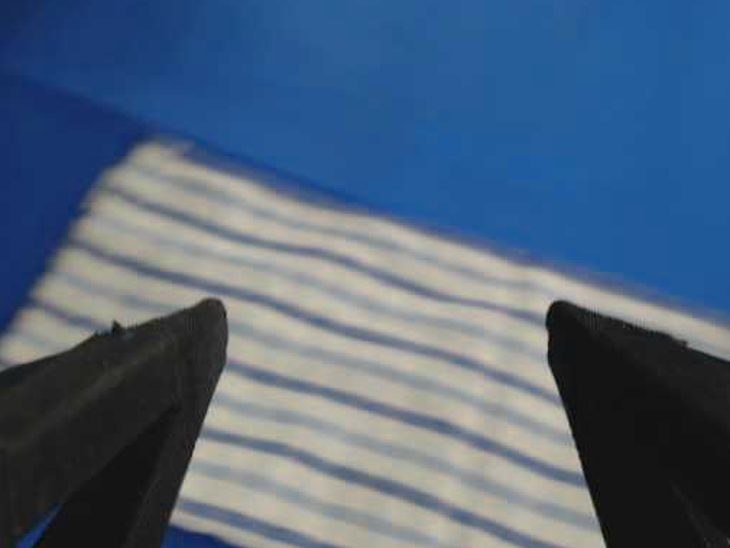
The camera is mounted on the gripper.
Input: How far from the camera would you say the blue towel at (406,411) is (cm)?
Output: 31.4
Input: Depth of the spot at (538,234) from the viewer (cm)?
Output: 35.9
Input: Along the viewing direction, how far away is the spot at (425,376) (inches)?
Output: 12.6
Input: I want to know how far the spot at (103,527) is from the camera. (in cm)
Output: 12.9
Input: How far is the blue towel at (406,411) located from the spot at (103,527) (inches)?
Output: 7.5
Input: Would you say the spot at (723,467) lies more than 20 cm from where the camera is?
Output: no
